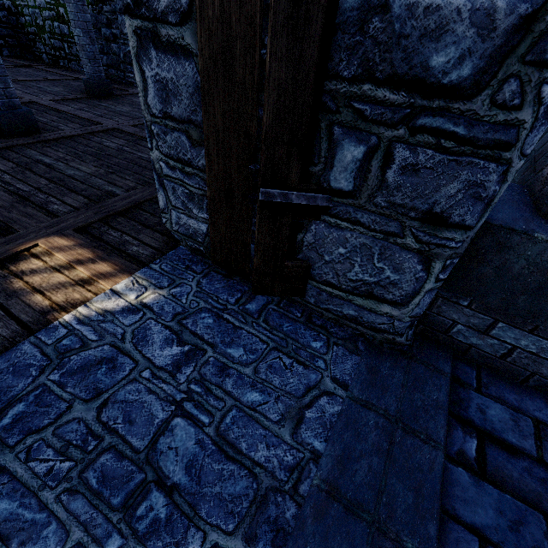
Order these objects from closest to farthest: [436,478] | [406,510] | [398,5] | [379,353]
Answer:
[398,5] < [406,510] < [436,478] < [379,353]

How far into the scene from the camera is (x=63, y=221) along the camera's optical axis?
2934 millimetres

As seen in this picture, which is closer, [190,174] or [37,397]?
[37,397]

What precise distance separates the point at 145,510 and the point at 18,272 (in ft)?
7.31

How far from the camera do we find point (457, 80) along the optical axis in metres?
1.10

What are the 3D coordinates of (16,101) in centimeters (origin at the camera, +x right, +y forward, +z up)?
(-441, 470, 296)

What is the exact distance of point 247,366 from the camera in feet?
6.04

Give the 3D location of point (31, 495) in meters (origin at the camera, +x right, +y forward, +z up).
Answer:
(-1.11, 1.25, -1.01)

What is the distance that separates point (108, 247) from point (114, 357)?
1377mm

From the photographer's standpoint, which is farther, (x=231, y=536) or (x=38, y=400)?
(x=38, y=400)

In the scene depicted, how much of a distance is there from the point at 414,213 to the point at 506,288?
0.85 meters

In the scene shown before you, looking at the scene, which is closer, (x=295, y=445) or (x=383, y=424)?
(x=295, y=445)

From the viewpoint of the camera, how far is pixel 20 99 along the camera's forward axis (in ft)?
21.8

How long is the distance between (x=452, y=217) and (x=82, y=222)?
3367 mm

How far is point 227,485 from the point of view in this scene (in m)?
1.35

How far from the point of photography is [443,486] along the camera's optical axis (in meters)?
1.45

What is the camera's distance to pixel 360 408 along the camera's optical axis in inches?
66.6

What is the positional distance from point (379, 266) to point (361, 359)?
27.7 inches

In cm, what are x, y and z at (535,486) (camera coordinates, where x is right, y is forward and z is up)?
(144, 151, -117)

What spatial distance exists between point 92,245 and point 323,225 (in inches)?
89.5

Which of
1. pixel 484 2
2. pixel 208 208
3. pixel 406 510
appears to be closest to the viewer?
pixel 484 2

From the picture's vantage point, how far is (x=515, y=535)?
52.3 inches

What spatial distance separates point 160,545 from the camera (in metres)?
1.17
